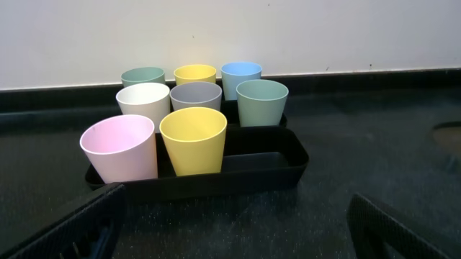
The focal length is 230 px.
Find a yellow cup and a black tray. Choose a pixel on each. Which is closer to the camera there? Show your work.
Yellow cup: at (192, 126), depth ≈ 29.5 cm
Black tray: at (266, 157), depth ≈ 34.0 cm
Comparison: 29.5 < 34.0
Closer: yellow cup
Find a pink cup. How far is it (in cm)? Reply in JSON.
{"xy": [117, 141], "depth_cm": 27.3}
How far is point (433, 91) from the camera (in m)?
0.54
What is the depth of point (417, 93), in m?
0.53
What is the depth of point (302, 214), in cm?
26.2
